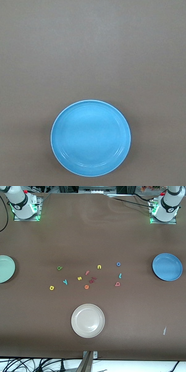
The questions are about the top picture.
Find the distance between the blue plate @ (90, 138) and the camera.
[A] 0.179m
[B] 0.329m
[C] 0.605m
C
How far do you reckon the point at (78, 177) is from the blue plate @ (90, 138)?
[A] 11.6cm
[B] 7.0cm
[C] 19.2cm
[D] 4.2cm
A
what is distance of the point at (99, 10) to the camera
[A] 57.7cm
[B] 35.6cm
A
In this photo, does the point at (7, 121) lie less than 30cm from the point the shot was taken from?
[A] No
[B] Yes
A
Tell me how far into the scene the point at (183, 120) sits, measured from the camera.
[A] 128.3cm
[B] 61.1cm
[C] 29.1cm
B
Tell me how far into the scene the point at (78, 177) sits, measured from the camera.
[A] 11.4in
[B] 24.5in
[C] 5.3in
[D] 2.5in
B
